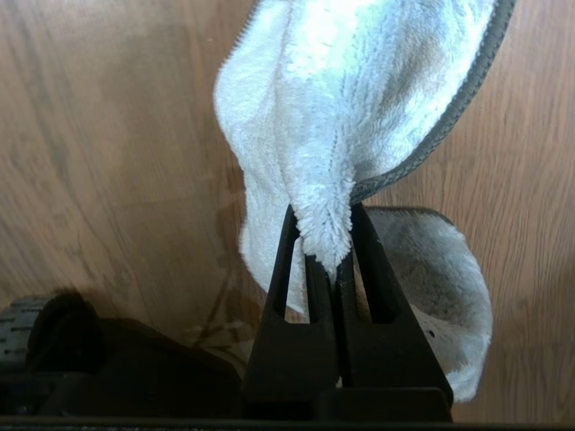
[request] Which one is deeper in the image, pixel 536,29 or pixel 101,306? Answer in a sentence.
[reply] Pixel 101,306 is farther.
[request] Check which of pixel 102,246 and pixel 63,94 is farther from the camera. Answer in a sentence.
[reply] Pixel 102,246 is further.
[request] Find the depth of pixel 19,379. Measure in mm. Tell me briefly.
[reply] Depth: 370 mm.
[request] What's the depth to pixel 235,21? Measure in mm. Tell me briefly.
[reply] Roughly 401 mm.
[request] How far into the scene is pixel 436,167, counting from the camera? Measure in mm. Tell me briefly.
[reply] Estimated at 478 mm.
